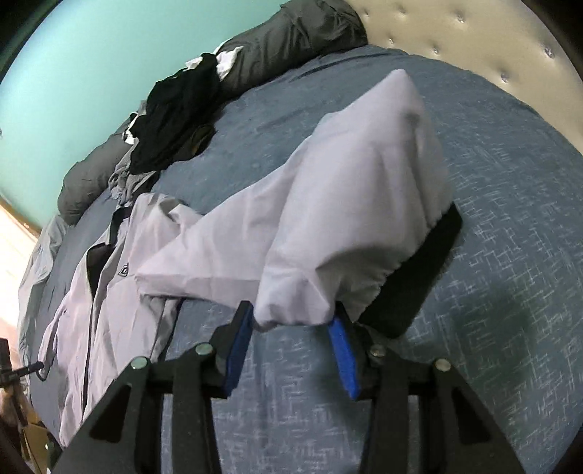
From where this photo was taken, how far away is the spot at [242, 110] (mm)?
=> 494 millimetres
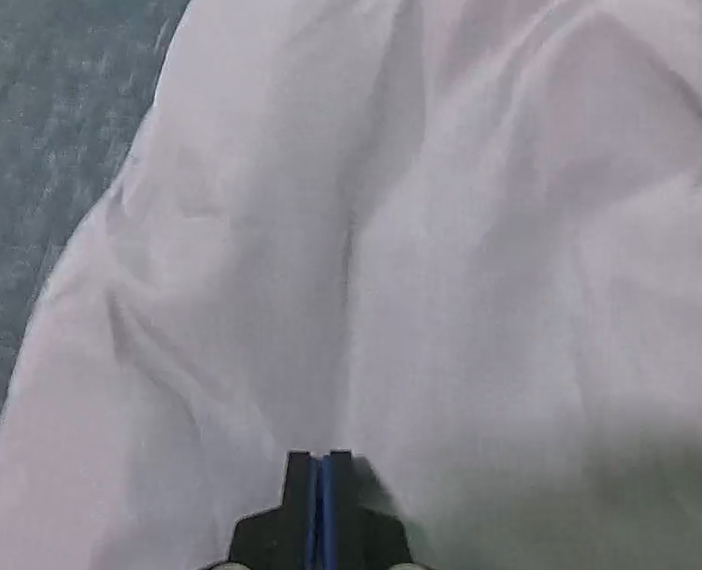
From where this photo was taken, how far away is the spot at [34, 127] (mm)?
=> 203 millimetres
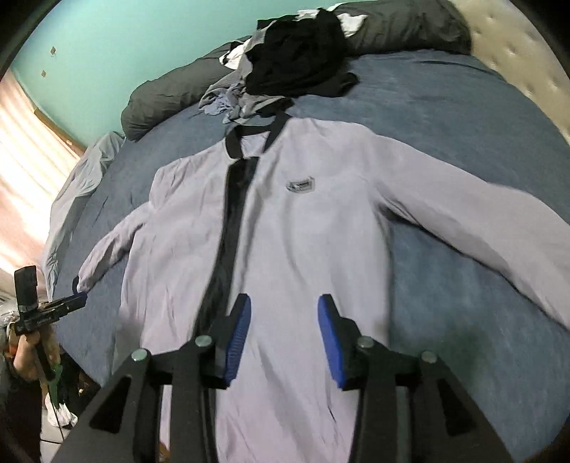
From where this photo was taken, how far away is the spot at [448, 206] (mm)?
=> 201 millimetres
